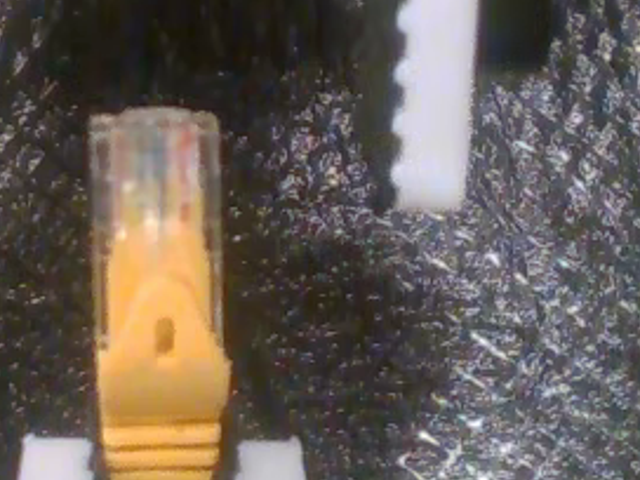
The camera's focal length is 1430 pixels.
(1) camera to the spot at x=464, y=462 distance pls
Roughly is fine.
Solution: 358 millimeters
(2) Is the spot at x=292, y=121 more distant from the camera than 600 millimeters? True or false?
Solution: false
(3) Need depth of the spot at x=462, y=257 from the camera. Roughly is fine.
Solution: 360 millimeters
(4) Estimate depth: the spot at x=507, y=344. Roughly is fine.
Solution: 359 millimeters
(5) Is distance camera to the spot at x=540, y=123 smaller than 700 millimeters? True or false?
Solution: true
